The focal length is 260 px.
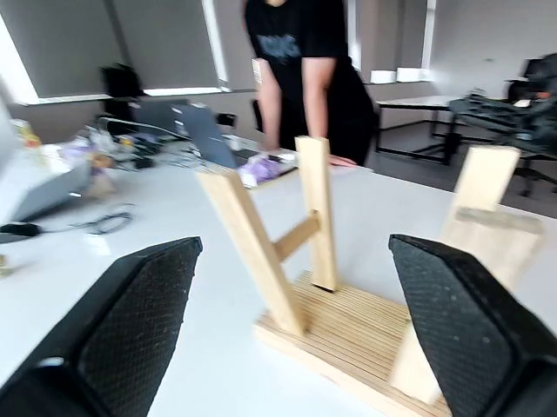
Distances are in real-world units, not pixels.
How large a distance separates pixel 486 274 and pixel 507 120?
302 millimetres

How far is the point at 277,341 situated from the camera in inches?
12.70

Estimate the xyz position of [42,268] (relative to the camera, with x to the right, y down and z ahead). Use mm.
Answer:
(-474, 81, 507)

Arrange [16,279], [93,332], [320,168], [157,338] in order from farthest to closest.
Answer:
1. [16,279]
2. [320,168]
3. [157,338]
4. [93,332]

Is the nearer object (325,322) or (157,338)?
(157,338)

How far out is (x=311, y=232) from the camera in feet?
0.99

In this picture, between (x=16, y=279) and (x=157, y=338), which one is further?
(x=16, y=279)

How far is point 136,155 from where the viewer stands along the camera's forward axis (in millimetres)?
1258

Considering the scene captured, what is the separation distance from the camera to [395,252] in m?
0.10

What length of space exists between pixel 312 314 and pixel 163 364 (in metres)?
0.29

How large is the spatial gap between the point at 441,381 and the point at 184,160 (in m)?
1.28

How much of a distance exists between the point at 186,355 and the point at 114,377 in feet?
1.07

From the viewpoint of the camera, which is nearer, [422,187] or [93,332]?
[93,332]

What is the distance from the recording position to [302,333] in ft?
1.03

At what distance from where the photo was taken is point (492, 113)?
284 mm

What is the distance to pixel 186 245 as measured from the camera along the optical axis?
9.1 cm

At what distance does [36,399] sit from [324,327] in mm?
314

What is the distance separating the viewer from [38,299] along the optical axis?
16.93 inches

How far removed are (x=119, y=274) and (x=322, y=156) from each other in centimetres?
22.5

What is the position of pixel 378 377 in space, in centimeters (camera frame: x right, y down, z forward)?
(9.1, 15.5, 27.0)

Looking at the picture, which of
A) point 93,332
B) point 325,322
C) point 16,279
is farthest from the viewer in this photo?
point 16,279

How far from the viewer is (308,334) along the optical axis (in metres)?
0.32

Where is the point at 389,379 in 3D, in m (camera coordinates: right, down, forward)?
(0.102, 0.155, 0.267)
